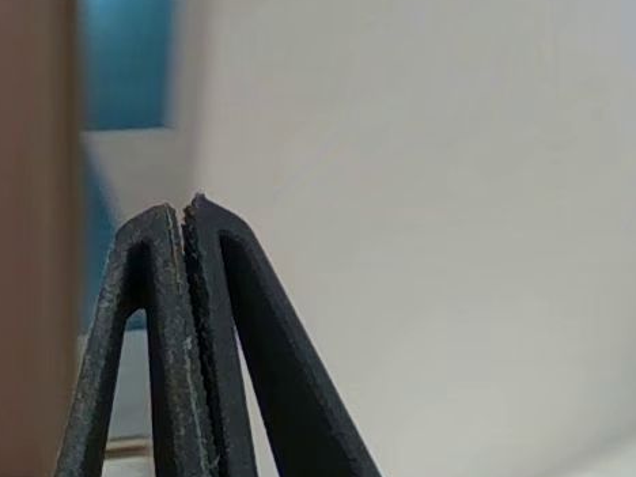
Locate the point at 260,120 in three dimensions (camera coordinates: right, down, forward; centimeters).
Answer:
(-4.3, -8.2, 63.4)

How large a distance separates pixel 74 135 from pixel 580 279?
53.0 cm

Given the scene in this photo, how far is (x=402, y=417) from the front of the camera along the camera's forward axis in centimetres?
92.3

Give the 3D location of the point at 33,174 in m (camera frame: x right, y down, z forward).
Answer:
(-0.290, -0.067, 0.878)

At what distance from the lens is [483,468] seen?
109.3 cm

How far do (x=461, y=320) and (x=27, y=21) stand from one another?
0.495m

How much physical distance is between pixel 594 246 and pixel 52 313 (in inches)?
21.72

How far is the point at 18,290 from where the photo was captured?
947 millimetres

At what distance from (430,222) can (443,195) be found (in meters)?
0.026

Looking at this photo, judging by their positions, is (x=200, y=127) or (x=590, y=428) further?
(x=590, y=428)

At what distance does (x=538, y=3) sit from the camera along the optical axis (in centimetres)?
72.9

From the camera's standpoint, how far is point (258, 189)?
0.663 metres

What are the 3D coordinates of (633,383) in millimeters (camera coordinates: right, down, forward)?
(374, 181, 1209)

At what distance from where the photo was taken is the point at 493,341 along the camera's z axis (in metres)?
0.950

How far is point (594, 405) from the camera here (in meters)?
1.177

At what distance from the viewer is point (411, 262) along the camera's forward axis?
802 mm

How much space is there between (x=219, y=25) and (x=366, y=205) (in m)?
0.216

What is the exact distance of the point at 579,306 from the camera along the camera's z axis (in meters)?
1.009

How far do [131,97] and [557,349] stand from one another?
1339 millimetres
